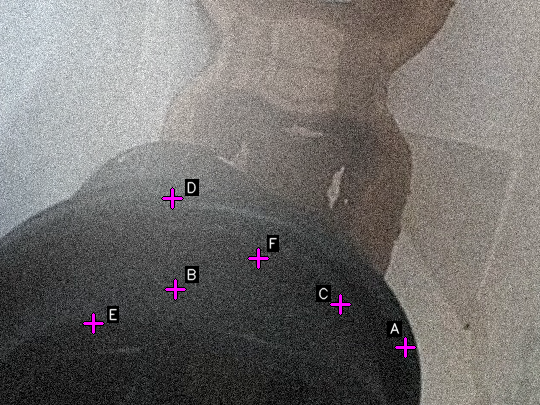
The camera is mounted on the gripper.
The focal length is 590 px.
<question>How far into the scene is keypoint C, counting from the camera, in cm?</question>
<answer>9.3 centimetres</answer>
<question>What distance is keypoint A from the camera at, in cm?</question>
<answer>9.9 centimetres</answer>
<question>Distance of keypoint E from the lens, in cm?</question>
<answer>7.3 centimetres</answer>
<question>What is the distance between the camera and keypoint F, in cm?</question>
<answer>8.9 centimetres</answer>
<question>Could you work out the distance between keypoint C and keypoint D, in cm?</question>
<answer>3.2 centimetres</answer>
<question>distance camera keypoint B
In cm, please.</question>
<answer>7.8 centimetres</answer>
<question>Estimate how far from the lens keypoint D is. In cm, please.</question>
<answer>8.5 centimetres</answer>
